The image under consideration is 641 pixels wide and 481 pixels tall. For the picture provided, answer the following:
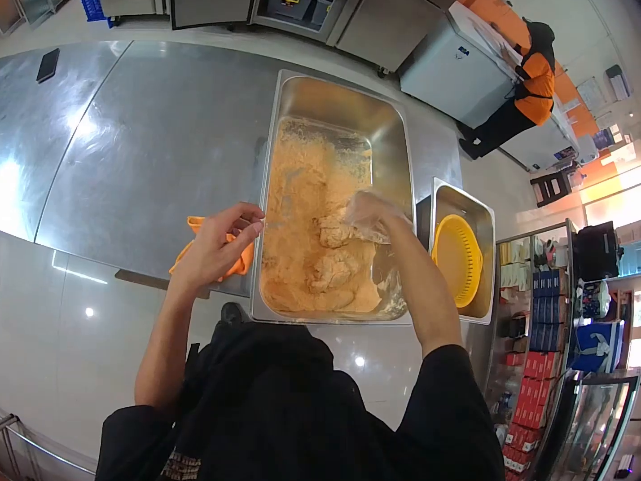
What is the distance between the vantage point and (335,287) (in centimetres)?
60.0

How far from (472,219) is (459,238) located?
4.58 inches

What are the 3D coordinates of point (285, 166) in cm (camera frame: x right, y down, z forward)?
(-8.1, -17.6, 63.6)

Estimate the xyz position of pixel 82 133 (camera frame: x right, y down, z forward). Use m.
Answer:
(-0.606, -0.286, 0.472)

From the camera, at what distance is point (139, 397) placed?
28.0cm

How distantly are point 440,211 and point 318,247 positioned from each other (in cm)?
34.0

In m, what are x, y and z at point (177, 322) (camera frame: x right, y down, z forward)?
(-0.173, 0.102, 0.296)

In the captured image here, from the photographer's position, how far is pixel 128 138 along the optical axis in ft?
1.701

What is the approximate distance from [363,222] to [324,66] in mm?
1939

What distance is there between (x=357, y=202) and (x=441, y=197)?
253mm

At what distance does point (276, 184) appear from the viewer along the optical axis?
620 millimetres

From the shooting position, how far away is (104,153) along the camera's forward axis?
0.490 m

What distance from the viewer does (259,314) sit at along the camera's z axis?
41.3cm

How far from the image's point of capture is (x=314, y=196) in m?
0.642

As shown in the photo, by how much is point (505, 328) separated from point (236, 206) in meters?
2.264

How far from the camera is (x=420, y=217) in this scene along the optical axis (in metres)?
0.646

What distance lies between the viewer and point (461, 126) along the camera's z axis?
2062 millimetres

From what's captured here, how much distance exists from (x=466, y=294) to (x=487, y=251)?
5.46 inches
